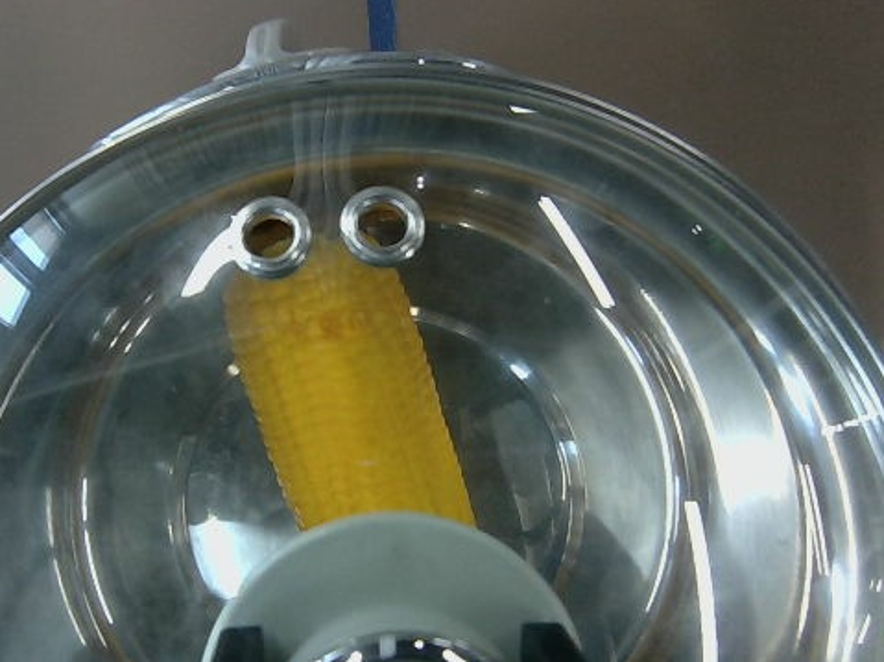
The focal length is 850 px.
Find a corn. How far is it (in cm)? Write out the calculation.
Pixel: (329, 354)
Edges: (260, 426), (429, 372)
Size in the image = √((429 - 260)² + (426 - 372)²) = 177 px
Actual size ≈ 4.8 cm
Depth = focal length × actual size / size in the image = 850 × 4.8 / 177 = 23.1 cm
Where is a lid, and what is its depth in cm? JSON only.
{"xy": [674, 421], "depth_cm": 23.6}
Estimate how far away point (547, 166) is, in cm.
19.1
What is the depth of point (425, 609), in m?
0.146
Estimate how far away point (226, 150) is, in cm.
19.3
